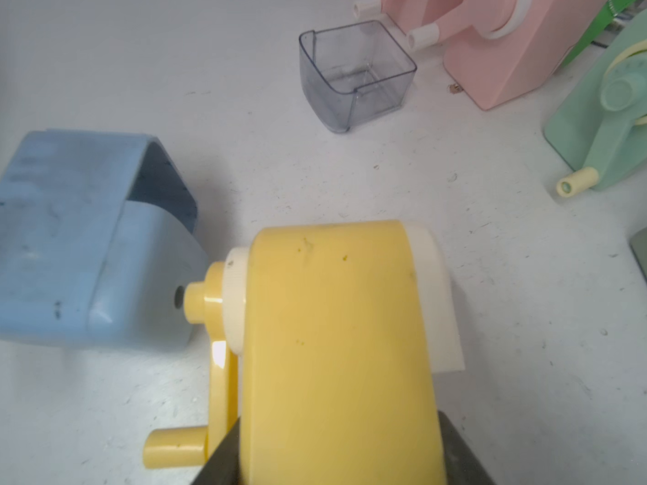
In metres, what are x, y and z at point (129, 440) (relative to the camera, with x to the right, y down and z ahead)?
(-0.082, 0.078, 0.125)

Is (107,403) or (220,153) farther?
(220,153)

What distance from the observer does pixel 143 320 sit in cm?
9.9

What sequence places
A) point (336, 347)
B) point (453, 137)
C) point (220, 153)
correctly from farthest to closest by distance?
point (453, 137)
point (220, 153)
point (336, 347)

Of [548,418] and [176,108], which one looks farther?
[176,108]

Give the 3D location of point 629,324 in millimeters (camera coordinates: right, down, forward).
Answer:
(163, 41, 170)

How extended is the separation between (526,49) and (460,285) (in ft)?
0.43

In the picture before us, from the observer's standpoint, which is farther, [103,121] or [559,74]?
[559,74]

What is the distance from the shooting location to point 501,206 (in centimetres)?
19.2

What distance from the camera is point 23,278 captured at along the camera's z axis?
3.61 inches

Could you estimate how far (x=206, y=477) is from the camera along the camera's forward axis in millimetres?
66

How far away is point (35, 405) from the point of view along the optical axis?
12.6 centimetres

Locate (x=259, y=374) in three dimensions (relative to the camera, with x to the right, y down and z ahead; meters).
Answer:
(-0.015, 0.028, 0.069)

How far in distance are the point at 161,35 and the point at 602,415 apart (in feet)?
1.13

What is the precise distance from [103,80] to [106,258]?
0.561ft

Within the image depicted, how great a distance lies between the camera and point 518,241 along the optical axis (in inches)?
7.22

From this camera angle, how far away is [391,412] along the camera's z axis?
0.222ft

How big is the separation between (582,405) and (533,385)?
0.02 m

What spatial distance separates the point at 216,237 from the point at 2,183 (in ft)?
0.28

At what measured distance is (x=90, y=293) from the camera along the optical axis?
0.300 ft

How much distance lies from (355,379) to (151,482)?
111mm

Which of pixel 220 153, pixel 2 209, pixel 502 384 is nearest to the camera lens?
pixel 2 209

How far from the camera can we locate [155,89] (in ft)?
0.67
